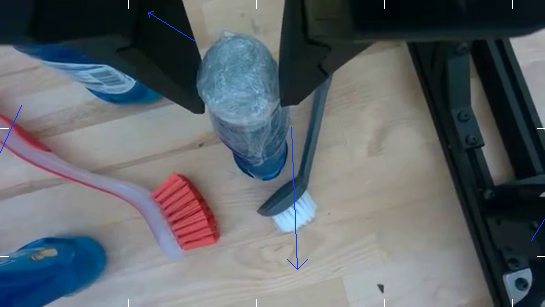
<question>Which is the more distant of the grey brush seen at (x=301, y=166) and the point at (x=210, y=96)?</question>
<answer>the grey brush seen at (x=301, y=166)</answer>
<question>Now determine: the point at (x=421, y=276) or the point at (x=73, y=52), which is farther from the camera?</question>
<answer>the point at (x=421, y=276)</answer>
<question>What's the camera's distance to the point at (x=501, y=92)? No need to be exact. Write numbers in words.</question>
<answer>twenty-four centimetres</answer>
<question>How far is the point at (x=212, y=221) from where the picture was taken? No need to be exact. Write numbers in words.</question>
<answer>twenty-four centimetres</answer>
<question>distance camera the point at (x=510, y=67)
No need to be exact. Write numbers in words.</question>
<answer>twenty-four centimetres</answer>
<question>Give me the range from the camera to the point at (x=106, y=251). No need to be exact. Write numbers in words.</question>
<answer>twenty-five centimetres</answer>
